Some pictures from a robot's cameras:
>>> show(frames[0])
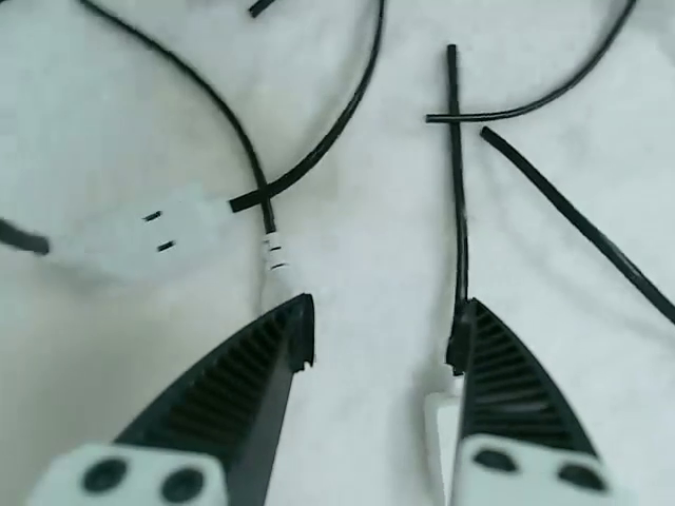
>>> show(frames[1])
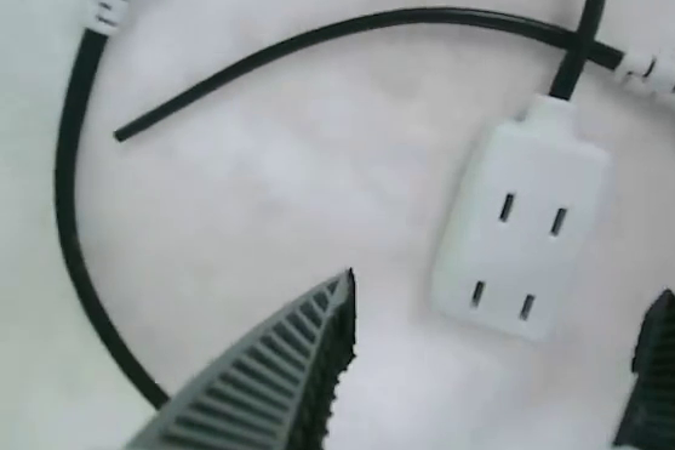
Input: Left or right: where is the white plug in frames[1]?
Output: right
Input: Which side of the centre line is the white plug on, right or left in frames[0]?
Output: left
